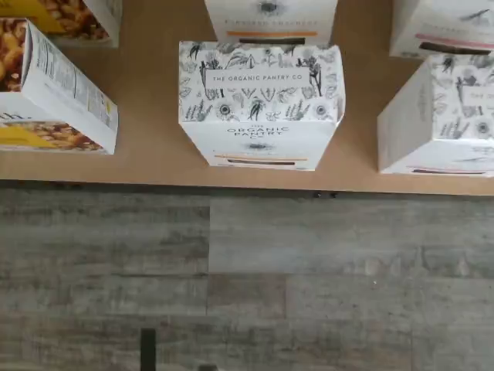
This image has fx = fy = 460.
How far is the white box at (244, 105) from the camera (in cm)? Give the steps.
True size ≈ 12.2 cm
Edge pixels: (179, 103), (344, 109)
Size in the image = √((344 - 179)² + (109 - 103)²) = 165 px
Depth = focal length × true size / size in the image = 460 × 12.2 / 165 = 34.0 cm
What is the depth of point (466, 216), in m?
0.58
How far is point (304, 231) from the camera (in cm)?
58.5
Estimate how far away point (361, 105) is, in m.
0.53
